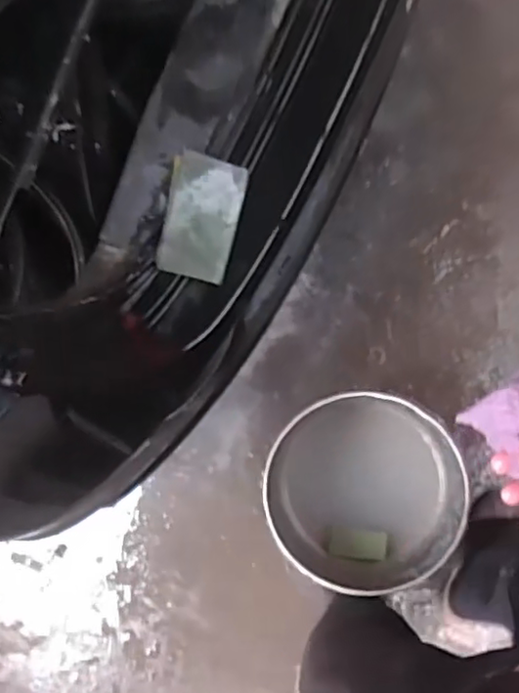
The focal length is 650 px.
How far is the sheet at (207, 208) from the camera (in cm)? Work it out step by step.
Edges: (214, 158), (185, 277)
Real size ~ 12.7 cm
Apparent size = sqrt((214 - 185)**2 + (277 - 158)**2) = 122 px
Distance = focal length * real size / apparent size = 650 * 12.7 / 122 = 67.7 cm
